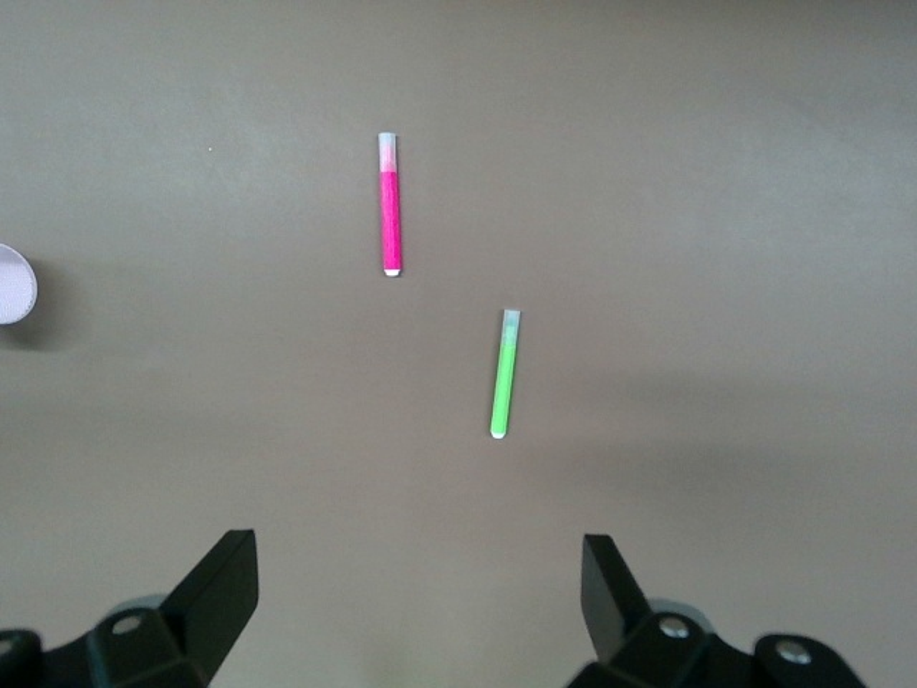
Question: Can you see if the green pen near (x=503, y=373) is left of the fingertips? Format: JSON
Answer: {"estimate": false}

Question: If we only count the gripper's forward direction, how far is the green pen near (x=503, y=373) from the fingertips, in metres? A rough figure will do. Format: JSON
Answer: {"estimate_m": 0.40}

